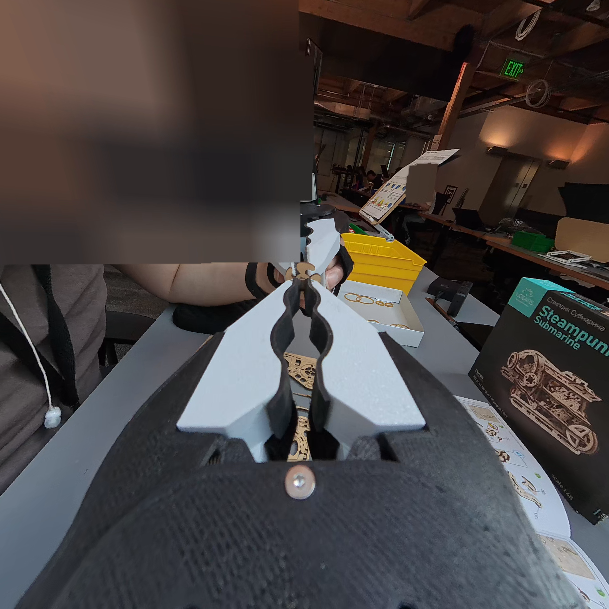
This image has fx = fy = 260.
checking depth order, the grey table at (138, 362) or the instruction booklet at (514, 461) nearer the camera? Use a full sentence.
Depth-wise, of the grey table at (138, 362) and the instruction booklet at (514, 461), the nearer is the instruction booklet.
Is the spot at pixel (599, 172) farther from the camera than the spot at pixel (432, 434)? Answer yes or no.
Yes.
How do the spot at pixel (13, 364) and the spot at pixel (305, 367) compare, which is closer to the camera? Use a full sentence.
Weighing the spot at pixel (13, 364) against the spot at pixel (305, 367) for camera distance, the nearer is the spot at pixel (13, 364).
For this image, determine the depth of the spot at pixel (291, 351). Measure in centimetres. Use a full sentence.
By my estimate, the spot at pixel (291, 351) is 39.8 centimeters from the camera.
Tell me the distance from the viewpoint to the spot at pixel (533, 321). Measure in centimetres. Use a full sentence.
From the lens, the spot at pixel (533, 321) is about 31.2 centimeters away.
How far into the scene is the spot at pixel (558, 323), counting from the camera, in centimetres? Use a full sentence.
From where the picture was taken, the spot at pixel (558, 323) is about 28.3 centimeters away.
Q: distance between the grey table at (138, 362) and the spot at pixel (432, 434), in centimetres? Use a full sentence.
Measured point to point, the grey table at (138, 362) and the spot at pixel (432, 434) are 36.7 centimeters apart.
